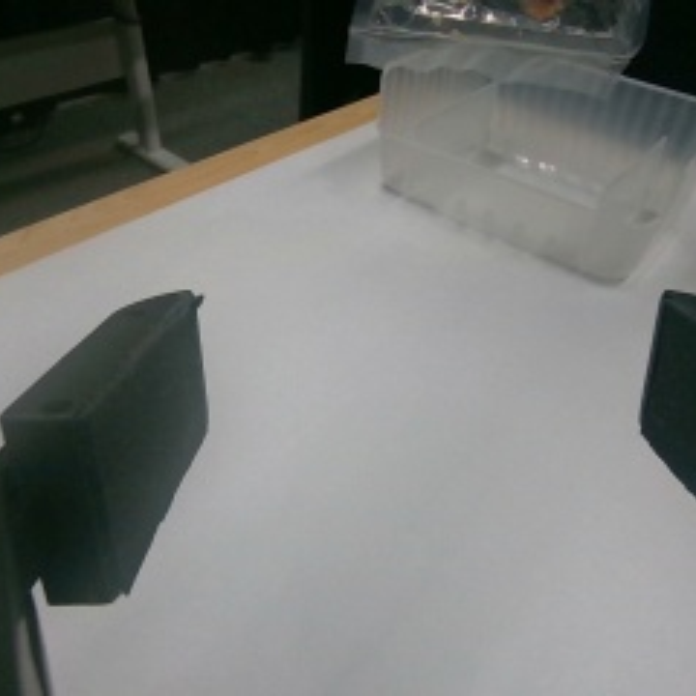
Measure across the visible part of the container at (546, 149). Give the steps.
True size ~ 22.9 cm
Edge pixels: (384, 110), (684, 200)
Apparent size = sqrt((684 - 384)**2 + (200 - 110)**2) = 313 px
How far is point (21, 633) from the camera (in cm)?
4.9
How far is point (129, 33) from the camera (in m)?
1.651
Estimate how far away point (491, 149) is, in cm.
57.8
